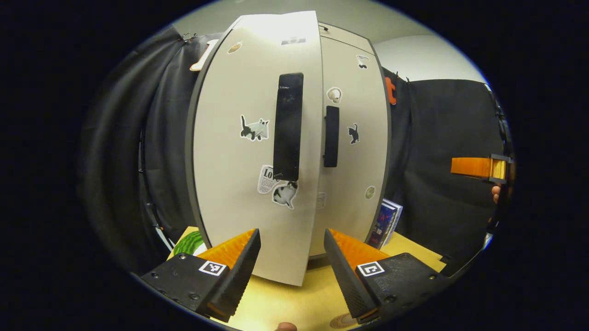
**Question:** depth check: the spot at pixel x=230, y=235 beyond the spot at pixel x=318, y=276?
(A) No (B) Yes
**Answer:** A

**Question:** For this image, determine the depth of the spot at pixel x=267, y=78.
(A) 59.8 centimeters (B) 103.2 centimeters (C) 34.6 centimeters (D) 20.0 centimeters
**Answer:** D

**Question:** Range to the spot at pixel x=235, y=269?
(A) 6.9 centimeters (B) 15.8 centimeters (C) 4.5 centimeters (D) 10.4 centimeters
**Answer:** A

